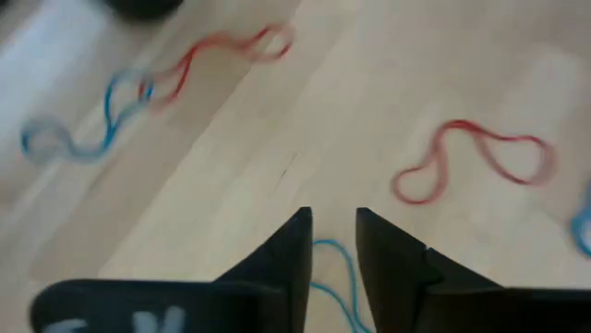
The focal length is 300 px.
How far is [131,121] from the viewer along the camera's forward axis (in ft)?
0.817

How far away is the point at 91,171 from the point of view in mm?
241

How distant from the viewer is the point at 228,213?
8.95 inches

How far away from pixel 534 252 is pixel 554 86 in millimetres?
131

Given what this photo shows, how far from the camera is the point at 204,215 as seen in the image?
0.749 feet

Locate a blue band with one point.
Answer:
[333,277]

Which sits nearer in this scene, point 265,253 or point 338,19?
point 265,253

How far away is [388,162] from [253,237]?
0.117 metres

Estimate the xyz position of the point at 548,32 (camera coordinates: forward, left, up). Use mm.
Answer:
(244, -206, 113)

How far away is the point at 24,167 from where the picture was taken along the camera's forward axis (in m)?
0.245

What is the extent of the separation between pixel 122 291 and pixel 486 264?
23.7cm

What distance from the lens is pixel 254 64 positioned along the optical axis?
254mm

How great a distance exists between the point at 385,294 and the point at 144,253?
205 mm

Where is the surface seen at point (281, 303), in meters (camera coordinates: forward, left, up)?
(0.049, 0.003, -0.022)

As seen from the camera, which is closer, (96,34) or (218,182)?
(218,182)

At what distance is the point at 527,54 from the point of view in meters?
0.241

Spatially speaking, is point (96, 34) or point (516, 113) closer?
point (516, 113)

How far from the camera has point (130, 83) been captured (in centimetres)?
25.7
